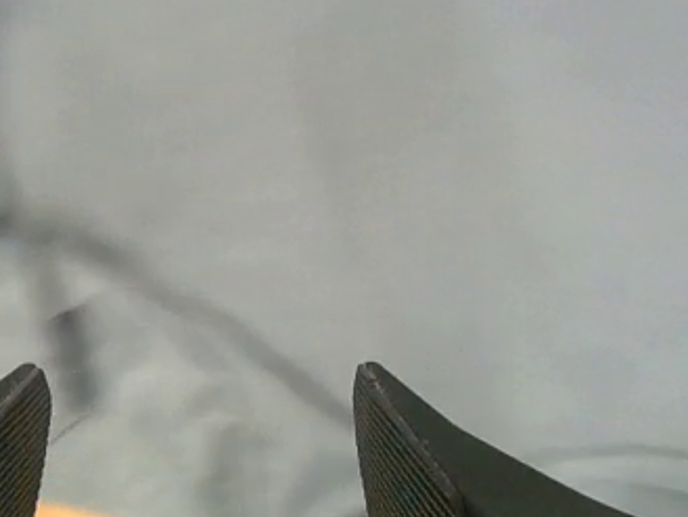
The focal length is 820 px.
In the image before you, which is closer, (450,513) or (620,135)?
(450,513)

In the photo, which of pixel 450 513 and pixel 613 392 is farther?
pixel 613 392

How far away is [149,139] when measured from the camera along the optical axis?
286 mm

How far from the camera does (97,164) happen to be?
289 mm

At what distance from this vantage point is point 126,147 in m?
0.287

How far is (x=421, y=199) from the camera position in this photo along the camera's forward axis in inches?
10.98

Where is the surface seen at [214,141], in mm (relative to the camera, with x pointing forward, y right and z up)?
(284, -45, 41)

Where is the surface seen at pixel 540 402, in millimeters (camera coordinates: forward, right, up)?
(290, 66, -49)

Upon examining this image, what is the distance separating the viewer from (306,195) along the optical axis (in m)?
0.284

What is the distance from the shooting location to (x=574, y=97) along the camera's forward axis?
10.61 inches

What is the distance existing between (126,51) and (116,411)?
0.437 feet

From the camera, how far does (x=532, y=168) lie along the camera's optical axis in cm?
27.5

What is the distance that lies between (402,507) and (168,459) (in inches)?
8.55

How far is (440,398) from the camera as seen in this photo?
29.2 centimetres

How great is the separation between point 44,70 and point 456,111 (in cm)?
14.5

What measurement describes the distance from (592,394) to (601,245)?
51mm

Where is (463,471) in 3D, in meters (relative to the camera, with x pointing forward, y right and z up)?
(0.096, 0.013, -0.024)

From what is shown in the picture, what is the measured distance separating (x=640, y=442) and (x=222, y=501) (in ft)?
0.490

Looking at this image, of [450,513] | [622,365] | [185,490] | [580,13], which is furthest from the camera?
[185,490]

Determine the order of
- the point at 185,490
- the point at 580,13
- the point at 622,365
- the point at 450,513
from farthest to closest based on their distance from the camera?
the point at 185,490
the point at 622,365
the point at 580,13
the point at 450,513

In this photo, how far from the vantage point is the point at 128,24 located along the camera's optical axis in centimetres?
27.8
